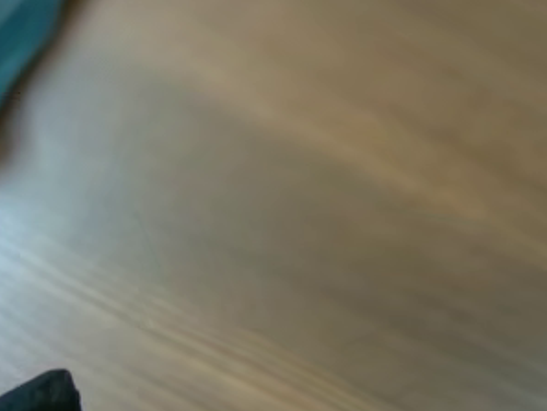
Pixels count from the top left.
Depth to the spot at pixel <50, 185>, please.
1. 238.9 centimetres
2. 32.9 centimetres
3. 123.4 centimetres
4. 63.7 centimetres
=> 2
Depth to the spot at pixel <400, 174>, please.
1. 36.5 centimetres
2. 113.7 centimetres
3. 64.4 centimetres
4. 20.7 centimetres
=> 1
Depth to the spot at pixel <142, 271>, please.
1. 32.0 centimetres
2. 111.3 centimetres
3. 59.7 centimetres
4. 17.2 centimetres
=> 1
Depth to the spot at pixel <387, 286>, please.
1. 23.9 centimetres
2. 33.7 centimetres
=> 2
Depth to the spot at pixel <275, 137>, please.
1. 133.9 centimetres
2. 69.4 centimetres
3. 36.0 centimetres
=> 3
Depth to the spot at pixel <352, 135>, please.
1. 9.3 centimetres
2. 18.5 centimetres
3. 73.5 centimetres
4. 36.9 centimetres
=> 4
